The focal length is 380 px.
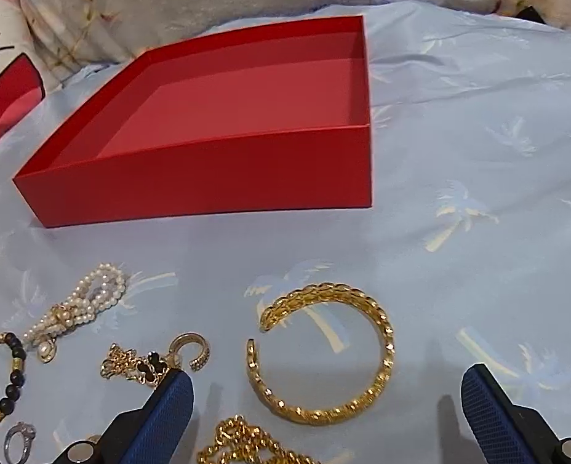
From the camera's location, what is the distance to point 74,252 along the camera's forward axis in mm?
221

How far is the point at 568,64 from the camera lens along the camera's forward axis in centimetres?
27.6

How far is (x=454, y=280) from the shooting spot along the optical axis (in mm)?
154

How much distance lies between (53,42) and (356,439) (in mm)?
740

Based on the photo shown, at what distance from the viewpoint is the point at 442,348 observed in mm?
132

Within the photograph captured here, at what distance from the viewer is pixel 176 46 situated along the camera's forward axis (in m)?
0.38

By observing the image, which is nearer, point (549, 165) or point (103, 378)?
point (103, 378)

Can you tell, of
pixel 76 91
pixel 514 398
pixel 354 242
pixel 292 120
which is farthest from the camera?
pixel 76 91

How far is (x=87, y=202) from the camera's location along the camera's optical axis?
22.3 centimetres

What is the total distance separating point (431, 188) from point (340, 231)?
2.40 inches

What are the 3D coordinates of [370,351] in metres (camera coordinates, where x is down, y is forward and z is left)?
(0.045, 0.138, -0.032)

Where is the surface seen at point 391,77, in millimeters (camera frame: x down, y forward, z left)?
(-143, 317, -92)

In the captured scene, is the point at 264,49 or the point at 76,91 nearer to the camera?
the point at 264,49

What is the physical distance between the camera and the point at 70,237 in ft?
0.76

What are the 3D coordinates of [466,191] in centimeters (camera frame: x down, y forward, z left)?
(-2.5, 19.6, -10.0)

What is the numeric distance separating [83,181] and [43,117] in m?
0.33

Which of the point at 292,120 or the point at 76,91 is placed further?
the point at 76,91

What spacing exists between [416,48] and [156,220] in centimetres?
28.9

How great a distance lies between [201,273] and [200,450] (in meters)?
0.09

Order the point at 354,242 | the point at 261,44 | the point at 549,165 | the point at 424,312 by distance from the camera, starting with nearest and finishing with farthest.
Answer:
the point at 424,312
the point at 354,242
the point at 549,165
the point at 261,44

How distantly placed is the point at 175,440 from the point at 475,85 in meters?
0.33

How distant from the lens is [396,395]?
0.12 metres

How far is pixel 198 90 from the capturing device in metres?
0.37
